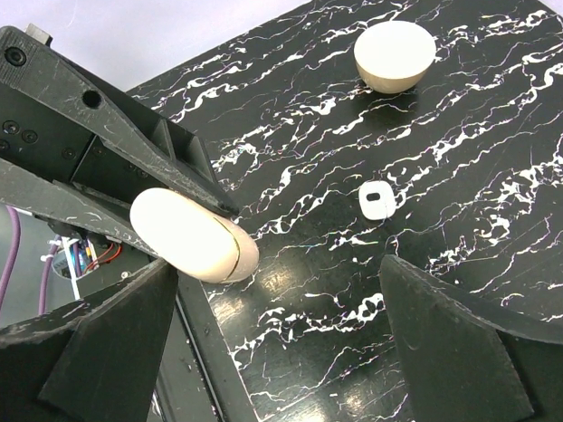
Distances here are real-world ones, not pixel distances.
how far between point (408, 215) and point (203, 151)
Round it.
35cm
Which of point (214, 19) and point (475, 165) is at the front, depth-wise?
point (475, 165)
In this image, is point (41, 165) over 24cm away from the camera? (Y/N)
N
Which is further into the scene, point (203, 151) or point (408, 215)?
point (408, 215)
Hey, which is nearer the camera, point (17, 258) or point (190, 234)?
point (190, 234)
